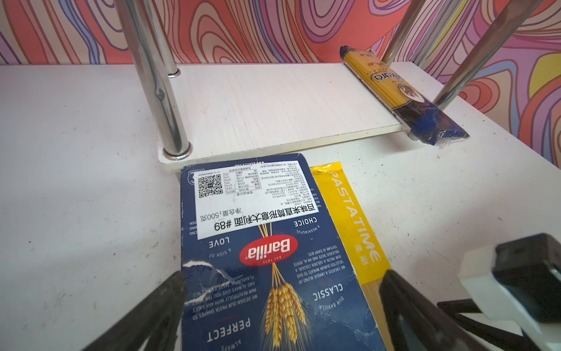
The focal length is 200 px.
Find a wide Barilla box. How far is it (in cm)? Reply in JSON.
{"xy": [275, 293], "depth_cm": 15.1}
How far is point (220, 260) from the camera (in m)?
0.156
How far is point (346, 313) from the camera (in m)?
0.152
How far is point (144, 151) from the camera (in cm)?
29.0
